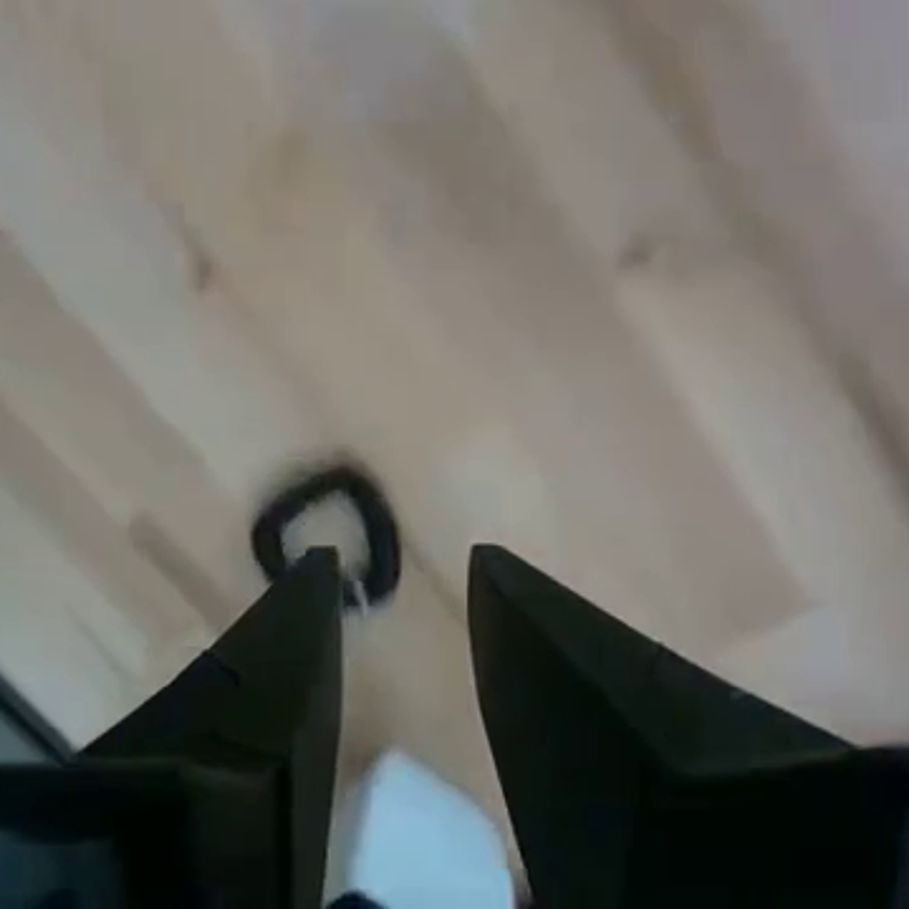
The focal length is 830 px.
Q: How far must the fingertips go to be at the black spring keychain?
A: 15.1 centimeters
